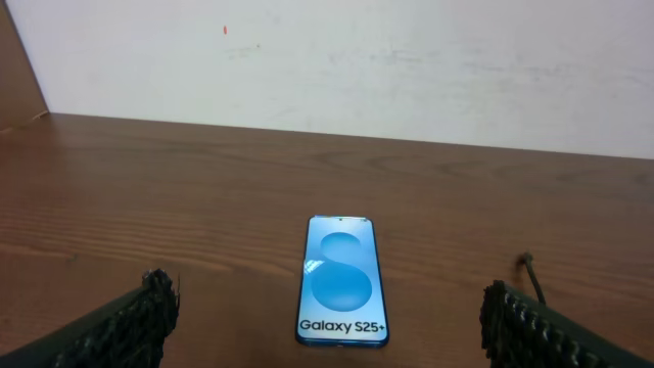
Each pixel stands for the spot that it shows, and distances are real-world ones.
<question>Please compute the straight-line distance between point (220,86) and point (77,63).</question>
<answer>Approximately 244 mm</answer>
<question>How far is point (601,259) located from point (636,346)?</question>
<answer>Approximately 115 mm</answer>
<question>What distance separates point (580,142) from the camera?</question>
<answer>Approximately 598 mm</answer>
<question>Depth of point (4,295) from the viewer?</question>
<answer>Approximately 279 mm</answer>
